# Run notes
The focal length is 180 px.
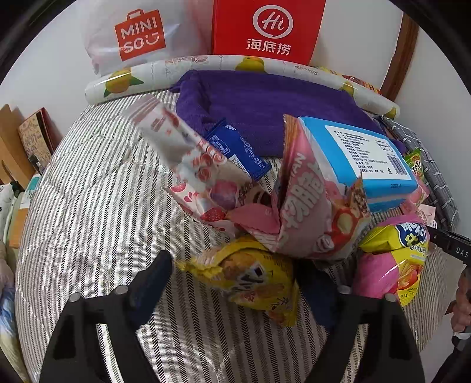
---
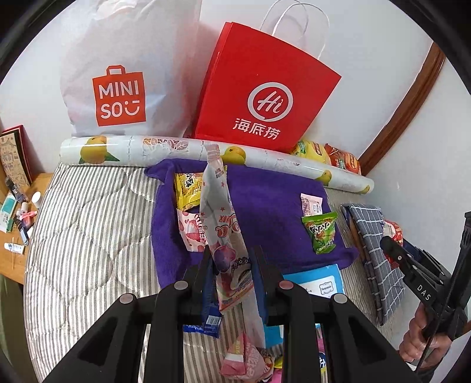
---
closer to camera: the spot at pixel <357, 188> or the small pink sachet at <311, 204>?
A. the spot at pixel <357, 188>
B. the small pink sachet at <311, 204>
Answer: B.
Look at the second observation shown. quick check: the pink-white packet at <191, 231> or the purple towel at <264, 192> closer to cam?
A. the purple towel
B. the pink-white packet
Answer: B.
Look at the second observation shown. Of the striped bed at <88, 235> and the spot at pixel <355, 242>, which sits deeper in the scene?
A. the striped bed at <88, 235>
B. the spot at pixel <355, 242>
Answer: B.
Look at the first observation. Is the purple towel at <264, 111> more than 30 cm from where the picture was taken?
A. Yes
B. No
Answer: B.
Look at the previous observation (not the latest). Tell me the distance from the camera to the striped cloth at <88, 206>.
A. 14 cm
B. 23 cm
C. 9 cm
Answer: A.
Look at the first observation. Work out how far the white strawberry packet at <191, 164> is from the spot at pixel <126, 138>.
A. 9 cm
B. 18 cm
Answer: B.
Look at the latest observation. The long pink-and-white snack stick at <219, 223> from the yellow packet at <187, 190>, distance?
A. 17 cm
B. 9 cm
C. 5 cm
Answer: A.
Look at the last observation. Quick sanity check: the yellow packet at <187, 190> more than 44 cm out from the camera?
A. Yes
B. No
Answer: B.
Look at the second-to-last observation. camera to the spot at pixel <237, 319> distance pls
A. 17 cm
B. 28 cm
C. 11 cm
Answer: C.
